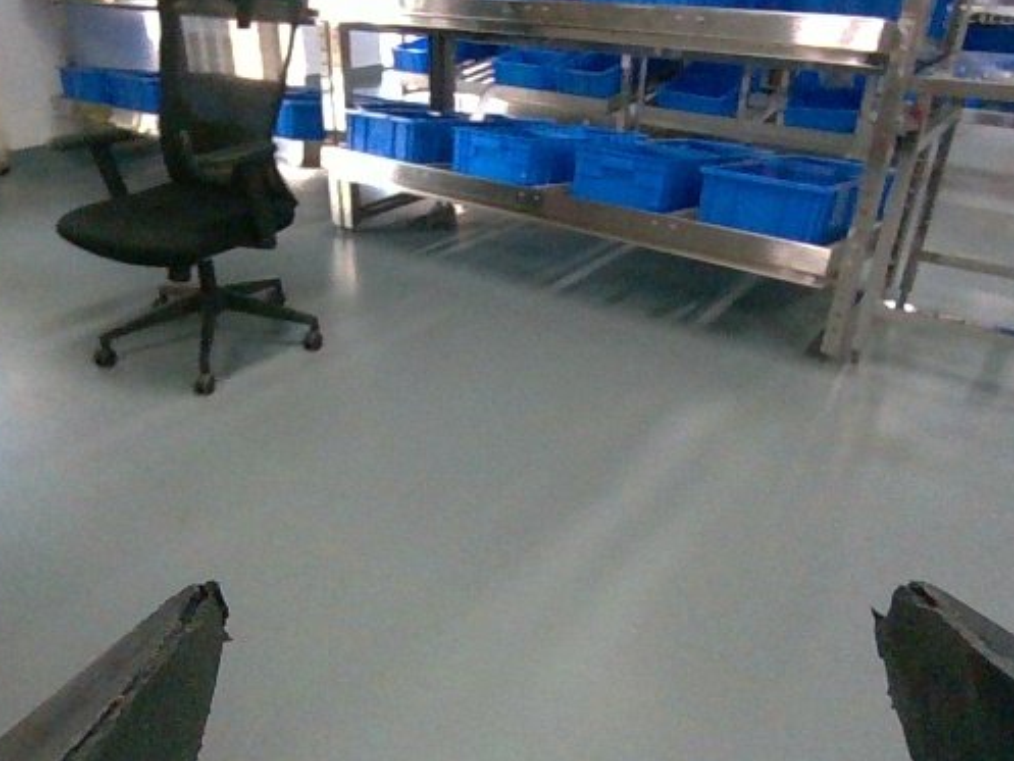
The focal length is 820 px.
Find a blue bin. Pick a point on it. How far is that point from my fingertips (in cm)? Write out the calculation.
Where the fingertips would meet: at (545, 605), depth ≈ 10.1 cm
Blue bin: at (796, 198), depth ≈ 213.4 cm
Forward = object depth - fingertip depth = 213.4 - 10.1 = 203.3 cm
Right of the fingertips ≈ 83.8 cm
Down from the fingertips ≈ -60.1 cm
Total distance = sqrt(forward^2 + right^2 + down^2) = sqrt(203.3^2 + 83.8^2 + (-60.1)^2) = 228.0 cm
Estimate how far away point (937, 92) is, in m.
1.96
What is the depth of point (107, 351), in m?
2.28
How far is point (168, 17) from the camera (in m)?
2.27
